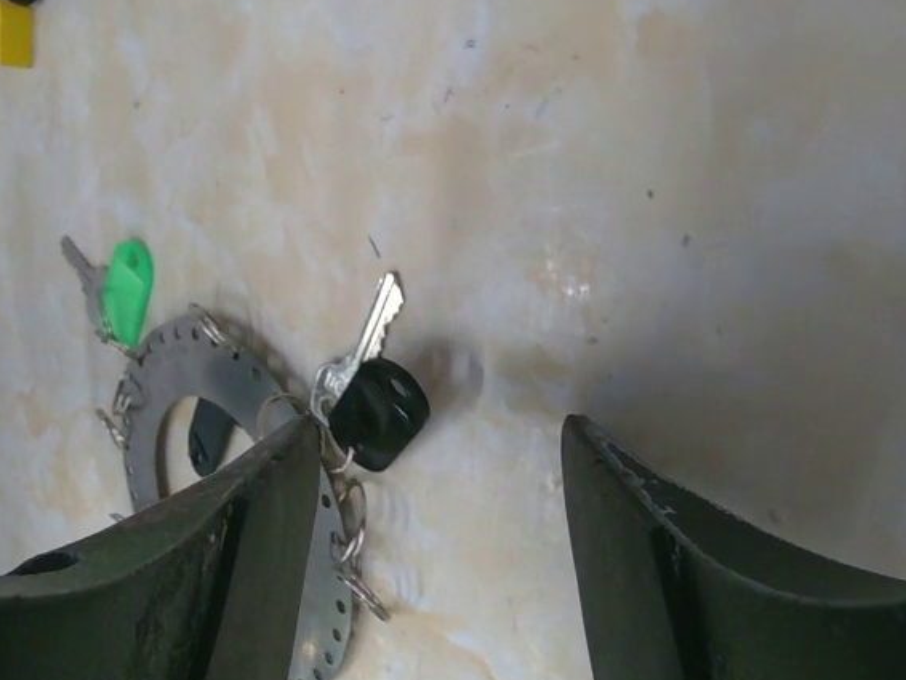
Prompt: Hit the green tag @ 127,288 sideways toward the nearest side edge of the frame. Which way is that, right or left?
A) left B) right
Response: A

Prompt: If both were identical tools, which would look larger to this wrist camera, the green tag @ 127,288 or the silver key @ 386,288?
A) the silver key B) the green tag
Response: A

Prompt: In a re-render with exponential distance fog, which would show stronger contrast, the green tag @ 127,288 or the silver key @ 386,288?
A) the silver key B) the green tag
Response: A

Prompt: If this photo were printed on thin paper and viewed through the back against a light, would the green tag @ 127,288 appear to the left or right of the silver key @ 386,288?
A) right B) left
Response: A

